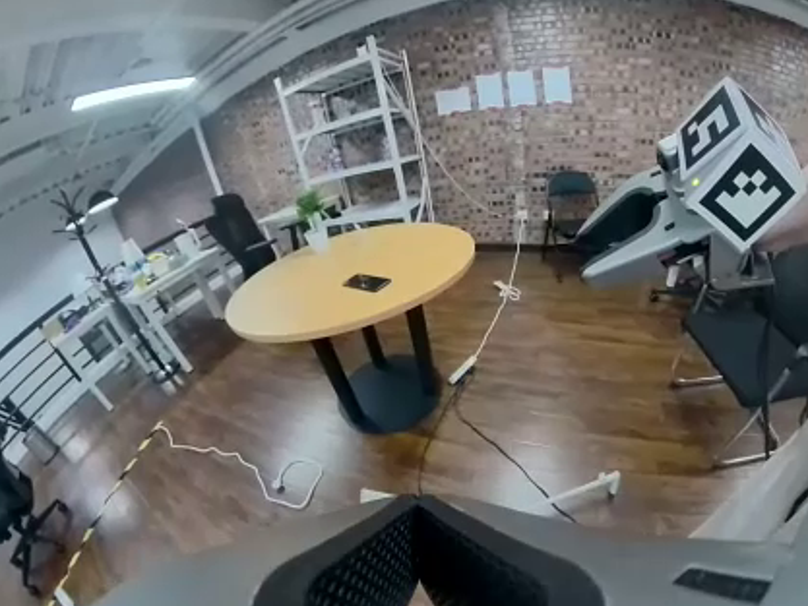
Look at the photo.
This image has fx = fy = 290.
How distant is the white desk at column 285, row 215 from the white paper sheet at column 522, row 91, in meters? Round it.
about 2.62 m
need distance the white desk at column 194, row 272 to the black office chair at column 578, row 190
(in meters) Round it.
about 3.63 m
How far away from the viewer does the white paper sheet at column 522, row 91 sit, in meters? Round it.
about 1.93 m
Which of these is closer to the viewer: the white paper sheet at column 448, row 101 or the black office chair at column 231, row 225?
the black office chair
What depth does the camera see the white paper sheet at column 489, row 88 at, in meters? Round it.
about 1.99 m
